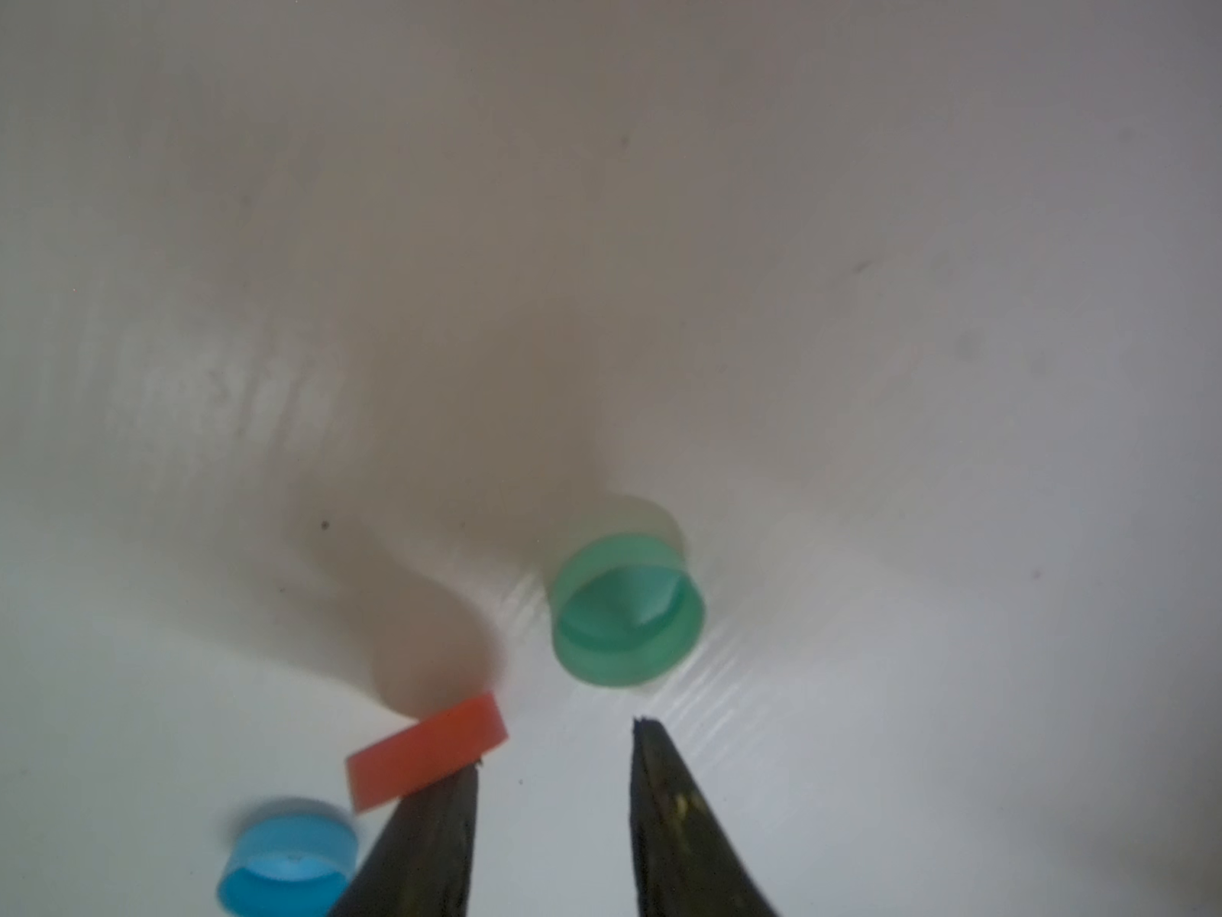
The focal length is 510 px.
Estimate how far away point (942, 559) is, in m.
0.10
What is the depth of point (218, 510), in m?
0.07
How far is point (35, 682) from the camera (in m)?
0.08
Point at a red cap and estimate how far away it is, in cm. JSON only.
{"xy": [428, 750], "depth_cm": 8.0}
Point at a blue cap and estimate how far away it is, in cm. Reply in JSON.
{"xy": [288, 866], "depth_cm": 11.2}
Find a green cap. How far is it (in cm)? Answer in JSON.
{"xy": [624, 612], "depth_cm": 9.3}
